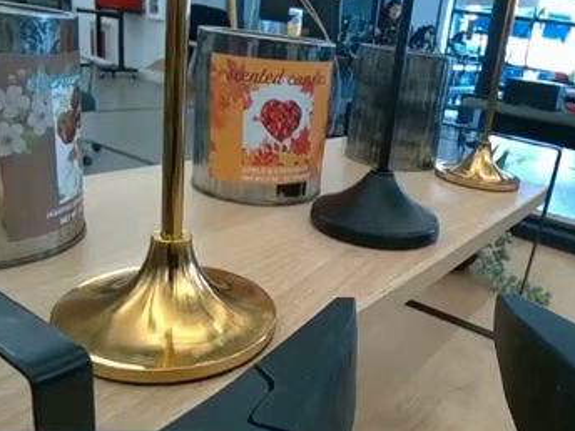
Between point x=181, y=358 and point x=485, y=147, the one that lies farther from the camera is point x=485, y=147.
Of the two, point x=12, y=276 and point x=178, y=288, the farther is point x=12, y=276.
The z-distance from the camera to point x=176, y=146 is 159 mm.
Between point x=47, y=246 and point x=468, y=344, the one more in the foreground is point x=47, y=246.
